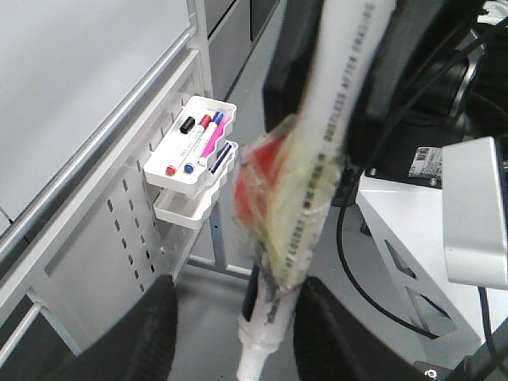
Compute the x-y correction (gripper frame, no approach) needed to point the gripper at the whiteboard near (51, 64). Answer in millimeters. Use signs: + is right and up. -167, 41
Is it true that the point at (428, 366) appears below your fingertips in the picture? yes
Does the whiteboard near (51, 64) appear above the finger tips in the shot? yes
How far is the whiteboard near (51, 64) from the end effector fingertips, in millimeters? 354
